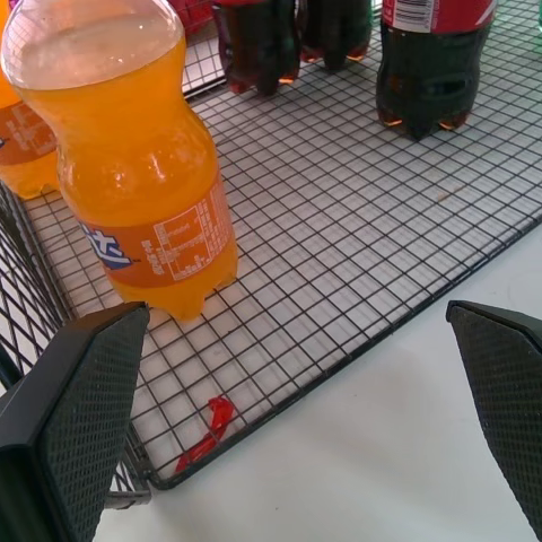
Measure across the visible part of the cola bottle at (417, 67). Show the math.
Physical span ~ 5.5 cm
Edge pixels: (380, 65), (479, 71)
Apparent span = sqrt((479 - 380)**2 + (71 - 65)**2) = 99 px
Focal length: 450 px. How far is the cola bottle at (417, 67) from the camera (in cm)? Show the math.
Distance from the camera = focal length * physical span / apparent span = 450 * 5.5 / 99 = 25.0 cm
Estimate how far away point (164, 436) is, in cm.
17.9
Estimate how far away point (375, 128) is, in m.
0.293
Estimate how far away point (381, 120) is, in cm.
29.0
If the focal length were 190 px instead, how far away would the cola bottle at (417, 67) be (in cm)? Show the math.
Distance from the camera = focal length * physical span / apparent span = 190 * 5.5 / 99 = 10.6 cm
